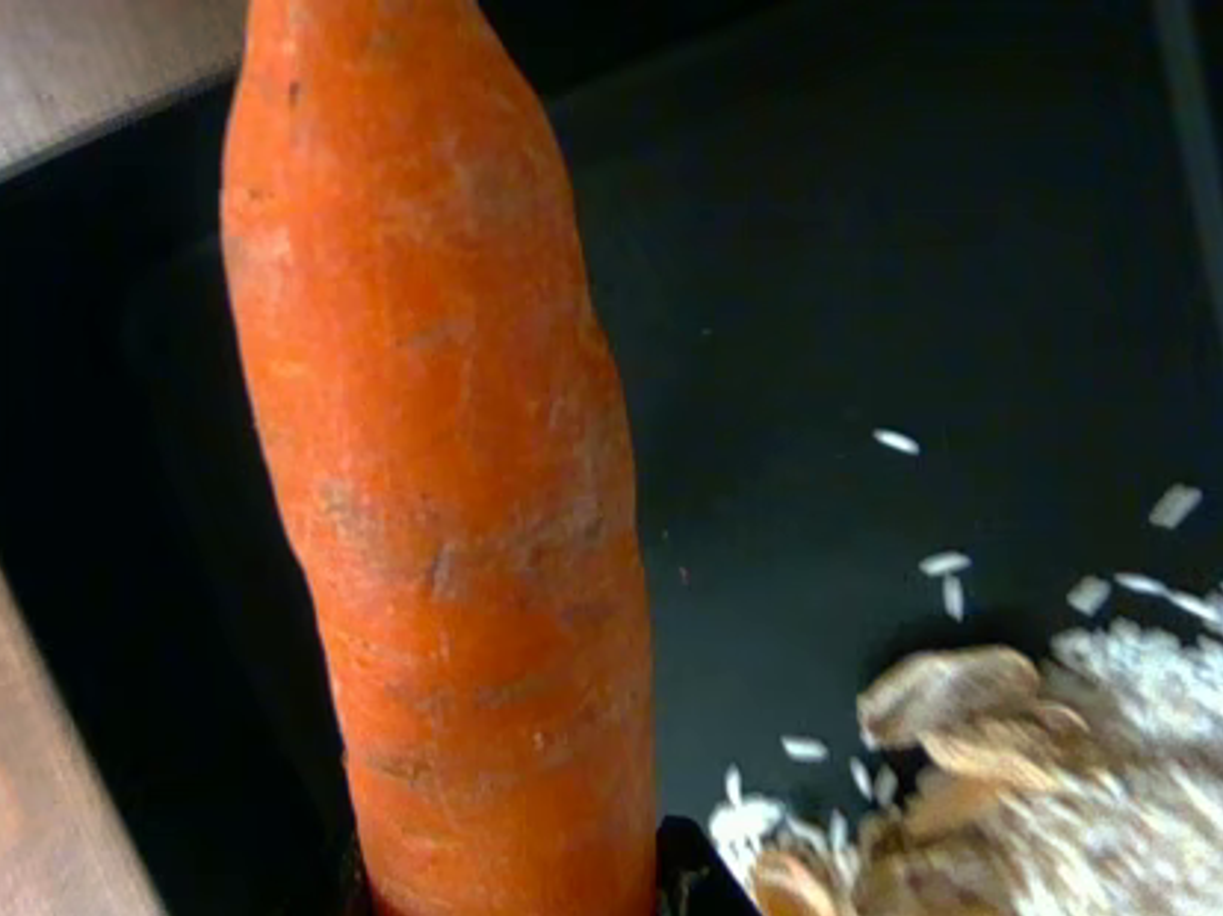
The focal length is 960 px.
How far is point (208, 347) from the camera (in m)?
0.162
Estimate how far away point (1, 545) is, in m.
0.131
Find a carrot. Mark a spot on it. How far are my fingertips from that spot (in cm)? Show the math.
Where the fingertips would meet: at (518, 874), depth ≈ 9.5 cm
Carrot: at (429, 373), depth ≈ 6.4 cm
Ahead = object depth - fingertip depth = 6.4 - 9.5 = -3.1 cm
Right of the fingertips ≈ -0.6 cm
Down from the fingertips ≈ -4.4 cm
Straight-line distance = sqrt(ahead^2 + right^2 + down^2) = sqrt((-3.1)^2 + (-0.6)^2 + (-4.4)^2) = 5.4 cm
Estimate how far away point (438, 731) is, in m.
0.071
